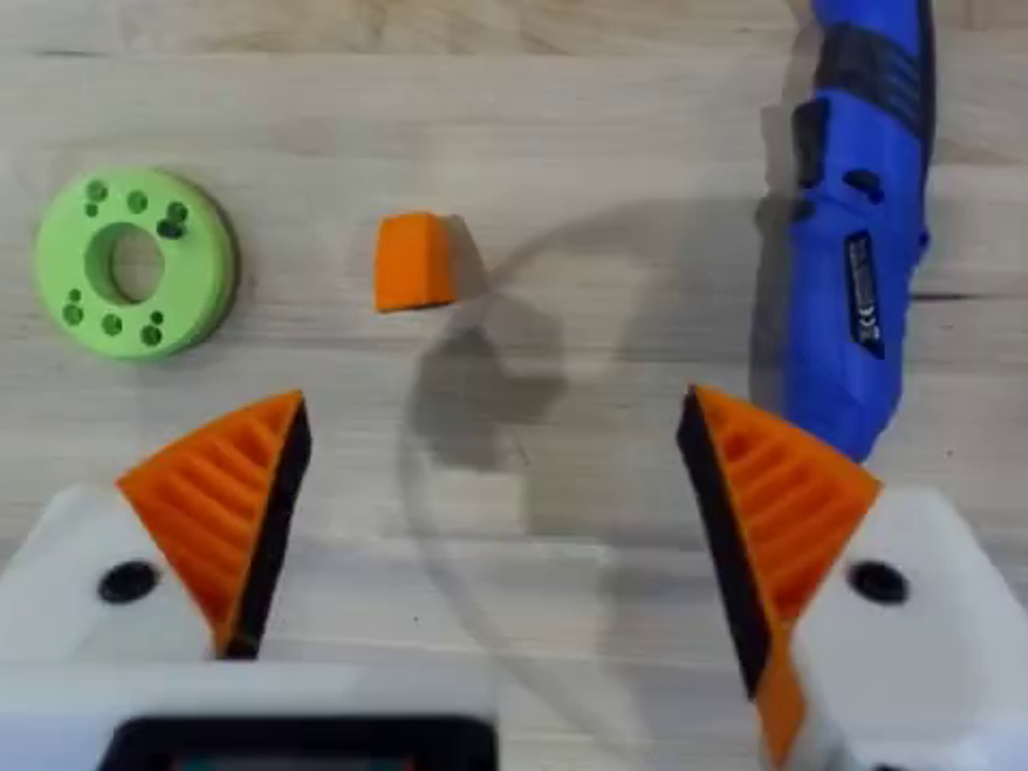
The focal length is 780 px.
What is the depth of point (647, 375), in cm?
36.3
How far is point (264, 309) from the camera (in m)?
0.375
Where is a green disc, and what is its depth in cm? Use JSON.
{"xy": [123, 200], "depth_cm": 35.3}
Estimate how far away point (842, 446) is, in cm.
32.2
